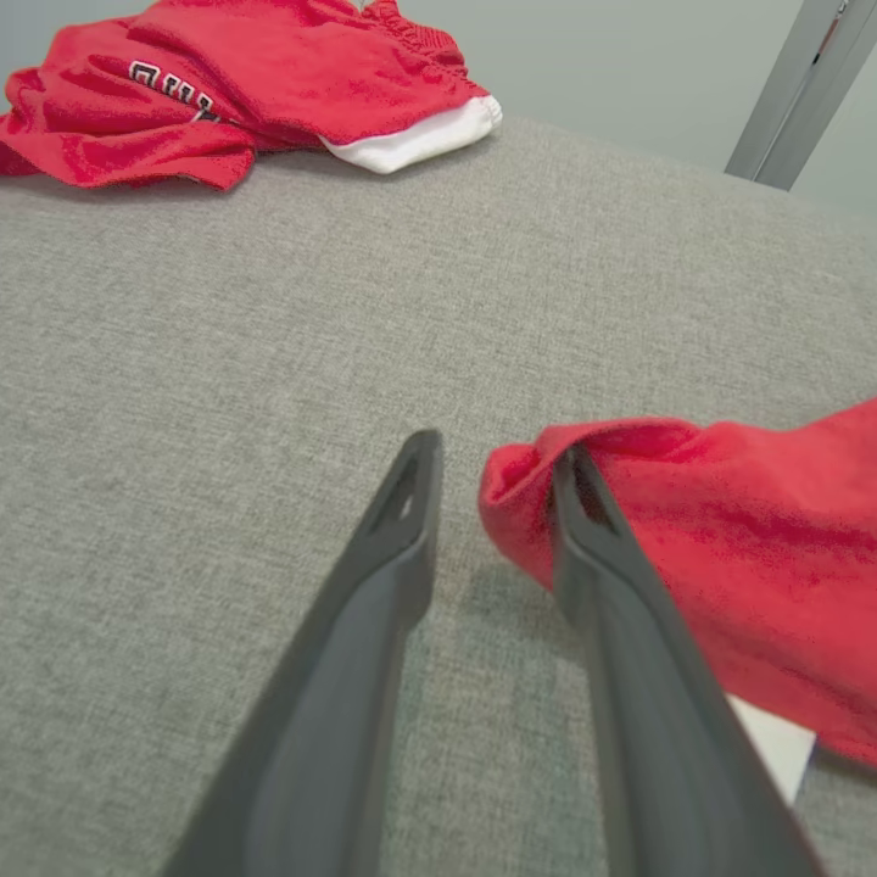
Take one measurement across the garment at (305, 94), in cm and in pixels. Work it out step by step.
Physical span ~ 20.5 cm
Endpoints: (6, 94), (489, 94)
Span in the image = 489 - 6 = 483 px
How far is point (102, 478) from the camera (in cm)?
13.5
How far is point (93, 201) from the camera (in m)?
0.208
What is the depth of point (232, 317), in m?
0.175
